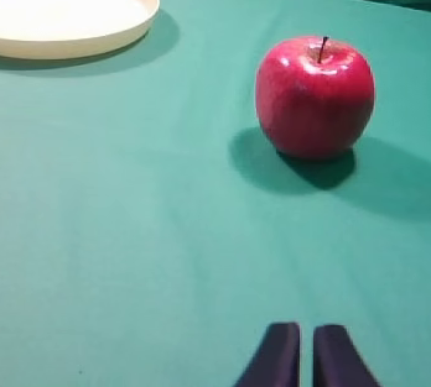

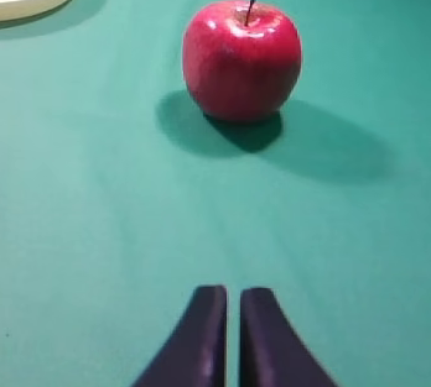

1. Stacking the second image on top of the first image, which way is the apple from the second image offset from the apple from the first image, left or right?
left
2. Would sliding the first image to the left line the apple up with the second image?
yes
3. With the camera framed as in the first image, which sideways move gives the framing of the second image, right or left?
right
